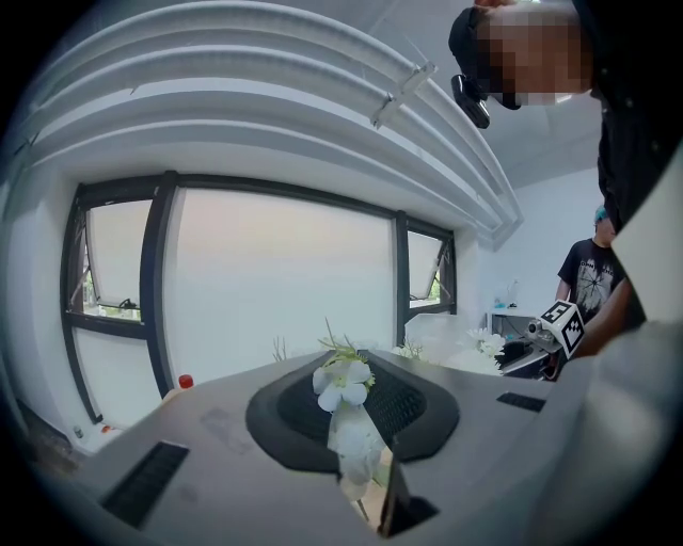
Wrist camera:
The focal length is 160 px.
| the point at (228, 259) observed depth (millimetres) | 762 |
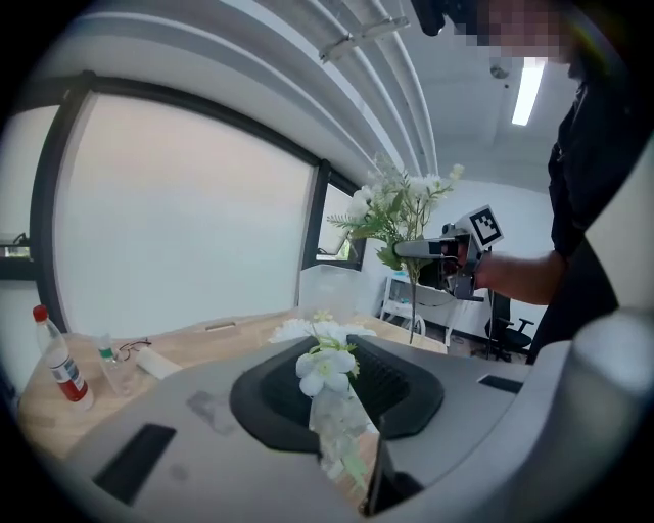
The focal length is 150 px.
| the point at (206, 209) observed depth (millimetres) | 649 |
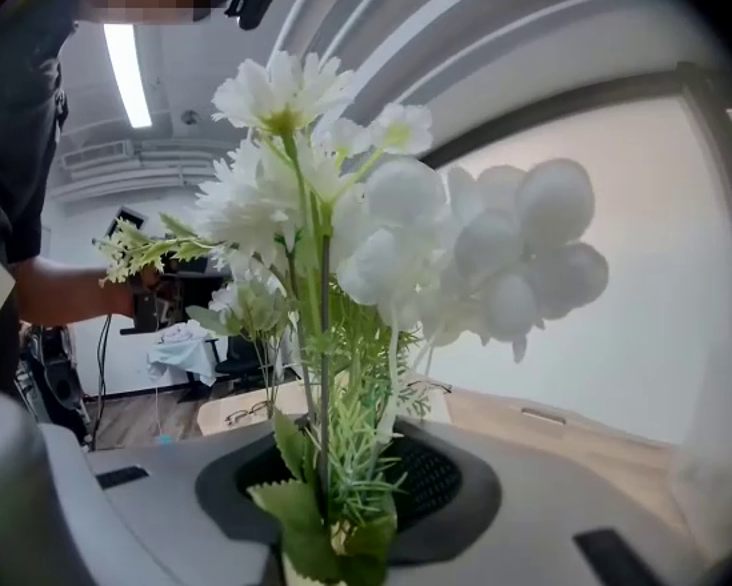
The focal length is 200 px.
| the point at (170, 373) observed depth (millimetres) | 1554 |
